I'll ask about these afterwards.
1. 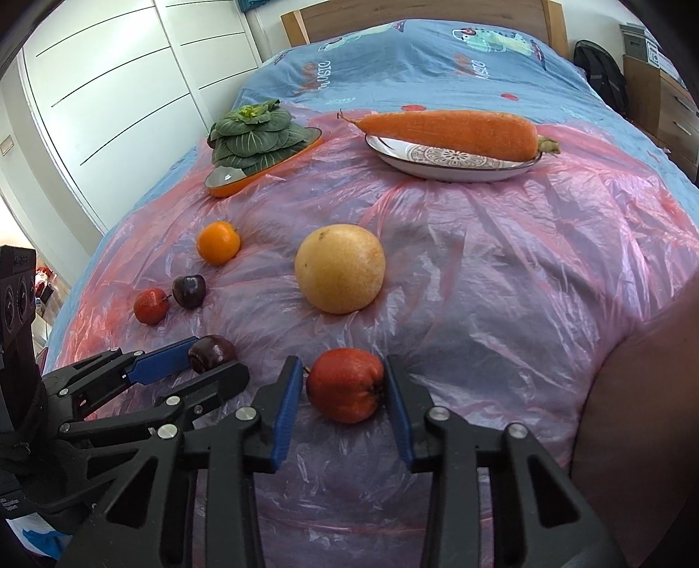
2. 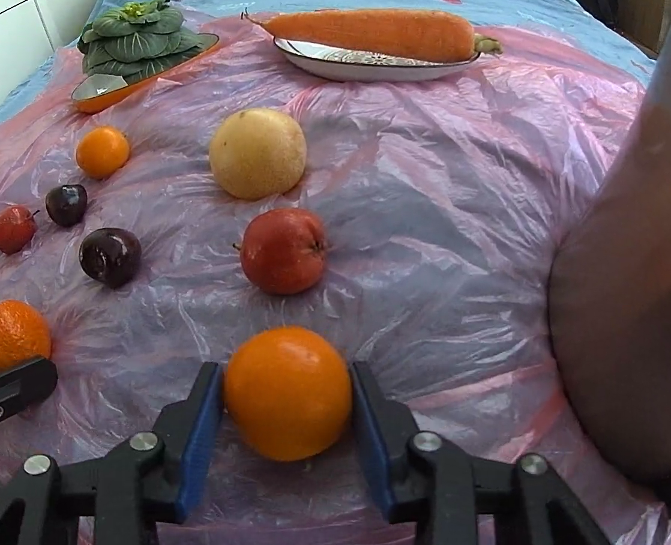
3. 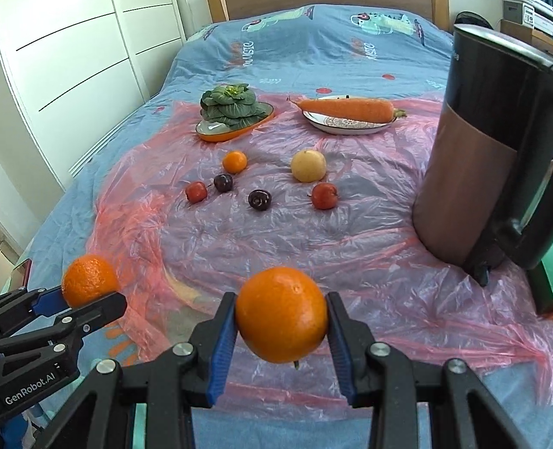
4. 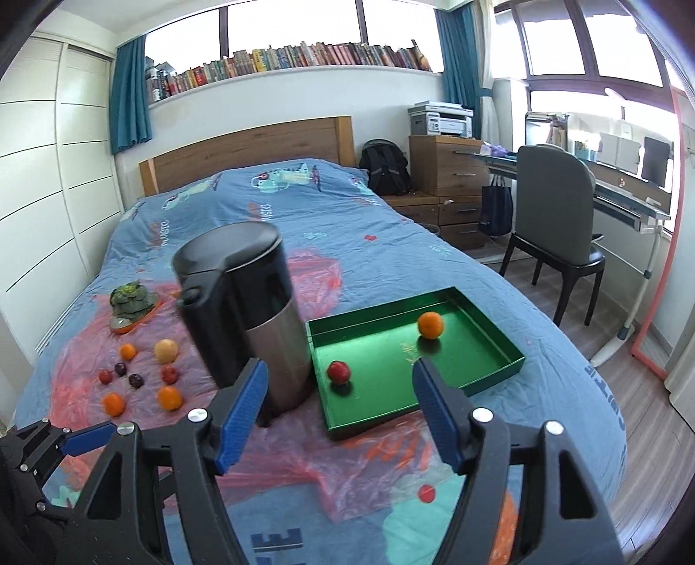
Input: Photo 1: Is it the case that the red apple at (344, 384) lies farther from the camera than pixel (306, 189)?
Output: Nope
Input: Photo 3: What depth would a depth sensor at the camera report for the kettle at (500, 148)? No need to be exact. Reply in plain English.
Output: 6 inches or so.
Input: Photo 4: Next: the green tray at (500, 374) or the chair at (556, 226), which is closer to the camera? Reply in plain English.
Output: The nearer one is the green tray.
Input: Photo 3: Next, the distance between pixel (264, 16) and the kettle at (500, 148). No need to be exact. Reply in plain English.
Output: ~57 inches
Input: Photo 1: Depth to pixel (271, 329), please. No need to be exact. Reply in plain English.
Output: The camera is 6 inches from pixel (271, 329).
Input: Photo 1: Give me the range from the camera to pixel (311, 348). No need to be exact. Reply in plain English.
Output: Its depth is about 5 inches.
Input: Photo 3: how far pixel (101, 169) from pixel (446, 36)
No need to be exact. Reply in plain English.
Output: About 64 inches, straight-line.
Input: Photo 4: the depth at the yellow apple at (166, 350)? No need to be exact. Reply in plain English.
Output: Close to 17 inches.
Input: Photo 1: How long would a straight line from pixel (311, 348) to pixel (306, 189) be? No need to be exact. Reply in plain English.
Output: Roughly 6 inches.
